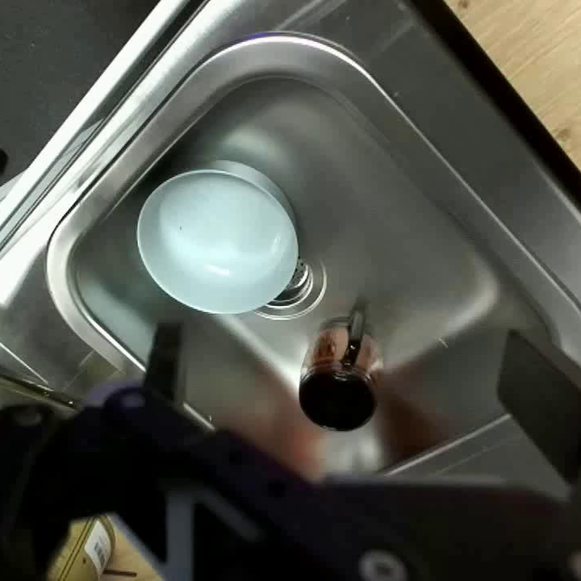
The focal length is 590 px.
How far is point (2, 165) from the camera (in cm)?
143.1
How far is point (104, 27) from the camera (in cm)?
124.1
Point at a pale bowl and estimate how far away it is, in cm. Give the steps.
Pixel: (217, 242)
Endpoints: (198, 170), (238, 313)
Span in the image = sqrt((238 - 198)^2 + (313 - 170)^2) = 148 px
Real span: about 17.1 cm
Depth = focal length * real span / span in the image = 590 * 17.1 / 148 = 68.2 cm
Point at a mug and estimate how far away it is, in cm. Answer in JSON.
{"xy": [341, 379], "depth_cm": 65.4}
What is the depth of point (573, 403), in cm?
12.7
